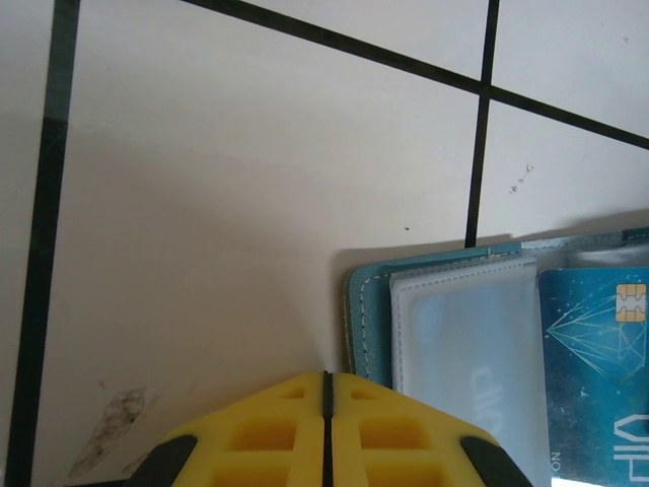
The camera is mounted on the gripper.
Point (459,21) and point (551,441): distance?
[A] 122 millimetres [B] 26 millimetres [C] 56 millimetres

[A]

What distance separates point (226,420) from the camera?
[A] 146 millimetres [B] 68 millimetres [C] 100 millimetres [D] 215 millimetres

[B]

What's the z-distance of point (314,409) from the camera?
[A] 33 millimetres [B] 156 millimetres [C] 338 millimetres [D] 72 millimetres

[D]

